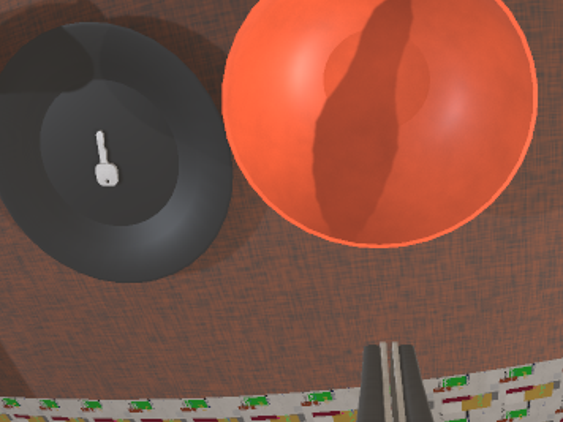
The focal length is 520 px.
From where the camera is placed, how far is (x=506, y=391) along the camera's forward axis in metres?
1.569

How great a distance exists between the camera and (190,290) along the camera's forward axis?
49.1 centimetres

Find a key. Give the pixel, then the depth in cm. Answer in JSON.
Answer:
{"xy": [105, 166], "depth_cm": 43.2}

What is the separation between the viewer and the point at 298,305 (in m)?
0.484

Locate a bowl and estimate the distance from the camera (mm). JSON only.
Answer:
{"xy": [380, 97], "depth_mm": 378}

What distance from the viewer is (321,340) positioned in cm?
50.1

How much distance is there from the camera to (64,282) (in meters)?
0.509

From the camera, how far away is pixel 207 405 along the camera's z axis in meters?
1.753

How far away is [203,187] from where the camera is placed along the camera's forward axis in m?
0.423

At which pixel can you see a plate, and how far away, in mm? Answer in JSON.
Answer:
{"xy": [141, 139], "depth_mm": 419}

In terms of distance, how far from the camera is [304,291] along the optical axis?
475 millimetres
